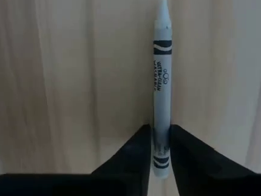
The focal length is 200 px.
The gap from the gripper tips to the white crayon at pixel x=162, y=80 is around 37 millimetres.
